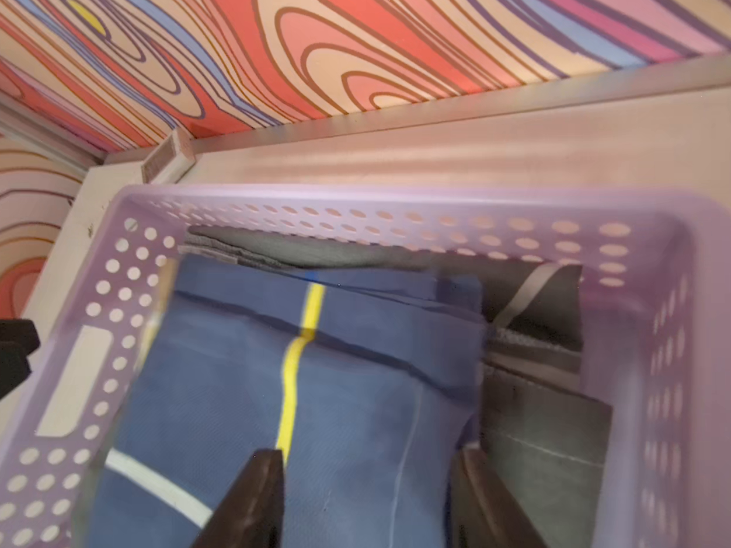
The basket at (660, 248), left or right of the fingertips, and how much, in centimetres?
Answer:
Probably 9.0 centimetres right.
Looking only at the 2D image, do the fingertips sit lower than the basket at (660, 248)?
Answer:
Yes.
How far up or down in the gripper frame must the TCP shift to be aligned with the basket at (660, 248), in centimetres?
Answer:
Move 3.1 centimetres up.
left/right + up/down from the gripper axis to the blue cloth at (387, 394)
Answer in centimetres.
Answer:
It's 0.3 centimetres right and 3.7 centimetres down.
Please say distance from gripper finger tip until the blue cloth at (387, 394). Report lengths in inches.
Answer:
Roughly 2.8 inches.
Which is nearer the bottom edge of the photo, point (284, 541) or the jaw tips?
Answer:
Point (284, 541) is closer to the bottom edge than the jaw tips.
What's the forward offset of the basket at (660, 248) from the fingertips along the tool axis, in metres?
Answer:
The basket at (660, 248): 0.052 metres.
